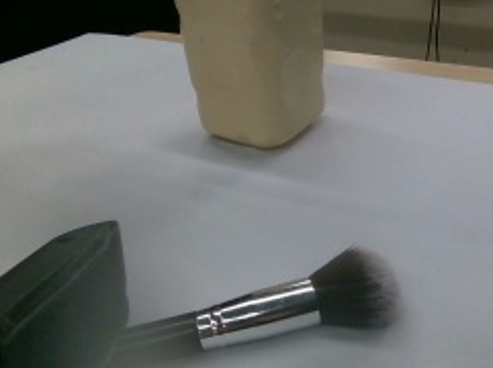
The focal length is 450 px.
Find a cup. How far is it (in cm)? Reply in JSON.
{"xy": [250, 9], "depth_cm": 26.6}
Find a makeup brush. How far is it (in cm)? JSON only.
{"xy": [344, 297], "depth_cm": 18.9}
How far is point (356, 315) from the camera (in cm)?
19.0
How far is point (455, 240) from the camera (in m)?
0.235
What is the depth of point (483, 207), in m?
0.256
